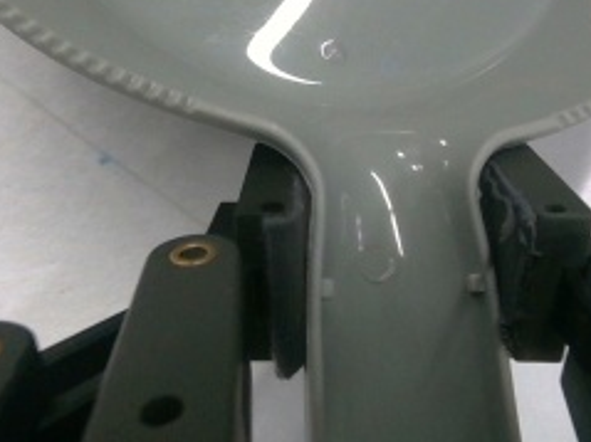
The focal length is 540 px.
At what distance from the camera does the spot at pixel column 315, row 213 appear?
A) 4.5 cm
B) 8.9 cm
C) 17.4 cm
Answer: B) 8.9 cm
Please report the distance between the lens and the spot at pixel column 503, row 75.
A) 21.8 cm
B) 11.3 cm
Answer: B) 11.3 cm
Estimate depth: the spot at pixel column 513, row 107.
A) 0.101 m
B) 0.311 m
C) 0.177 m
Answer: A) 0.101 m
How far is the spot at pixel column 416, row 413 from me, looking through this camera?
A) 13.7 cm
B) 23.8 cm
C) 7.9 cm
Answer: C) 7.9 cm
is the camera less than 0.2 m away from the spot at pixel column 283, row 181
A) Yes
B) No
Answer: A) Yes
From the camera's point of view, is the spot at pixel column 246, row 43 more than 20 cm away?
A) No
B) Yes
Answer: A) No
